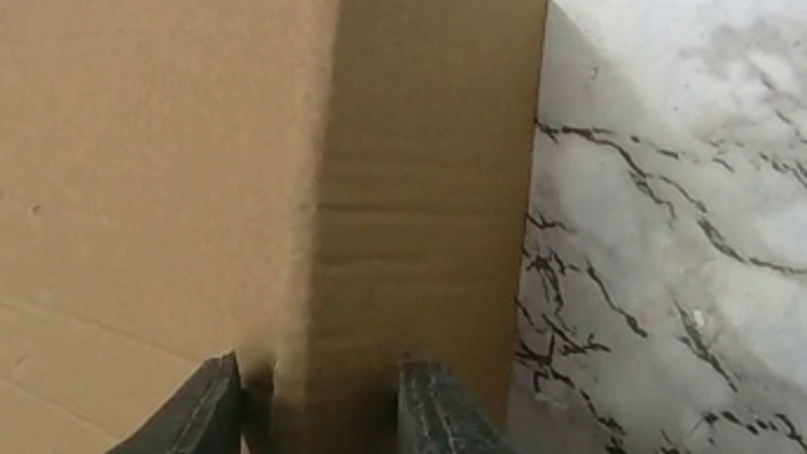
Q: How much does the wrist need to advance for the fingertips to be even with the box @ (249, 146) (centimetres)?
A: 2.6 cm
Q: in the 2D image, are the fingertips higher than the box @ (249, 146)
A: No
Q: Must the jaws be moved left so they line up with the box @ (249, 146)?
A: Yes
